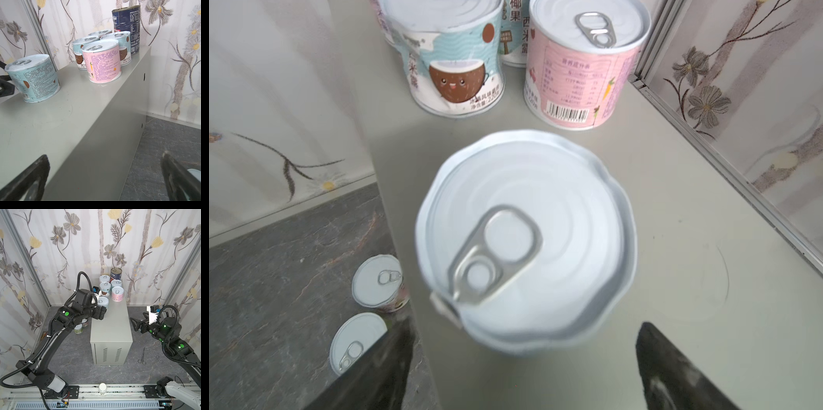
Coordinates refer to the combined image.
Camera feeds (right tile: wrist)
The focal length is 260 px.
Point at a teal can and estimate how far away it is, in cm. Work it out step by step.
Position in the image: (527, 236)
Endpoints: (505, 130), (545, 348)
Size in the image = √((545 − 505)² + (348 − 130)²) = 222 px
True size ≈ 7.4 cm
Distance from the camera = focal length × true size / size in the image = 260 × 7.4 / 222 = 8.7 cm
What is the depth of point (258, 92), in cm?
38.2
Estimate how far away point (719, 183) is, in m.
0.178
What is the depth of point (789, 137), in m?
0.563
